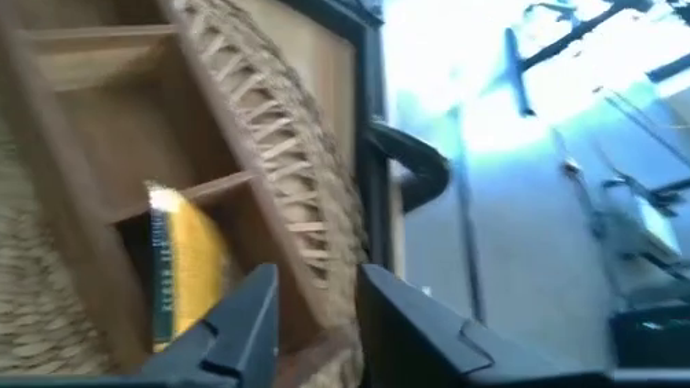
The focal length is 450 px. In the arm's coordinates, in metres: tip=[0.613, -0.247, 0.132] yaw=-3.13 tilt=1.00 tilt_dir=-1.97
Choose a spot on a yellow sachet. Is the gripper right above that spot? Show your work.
Yellow sachet: at (177, 279)
Spot straight below the gripper: (163, 360)
Gap right in the image ≈ -0.018 m (measured parallel to the ground, though from here the point appears right of the landing spot)
Gap up in the image ≈ 0.014 m
Image right, in the arm's axes = (cos(yaw), sin(yaw)) = (cos(-3.13), sin(-3.13)) = (-1.000, -0.012)
Image up, in the arm's axes = (-sin(yaw), cos(yaw)) = (0.012, -1.000)
Move = gap right × image right + gap up × image up = -0.018 × (-1.000, -0.012) + 0.014 × (0.012, -1.000) = (0.018, -0.014) m
New position = tip + move = (0.613, -0.247) + (0.018, -0.014) = (0.631, -0.261) m
Length of the move = √(0.018² + (-0.014)²) = 0.023 m
Lined up (within 0.02 m)? 0.023 ≥ 0.02, so no
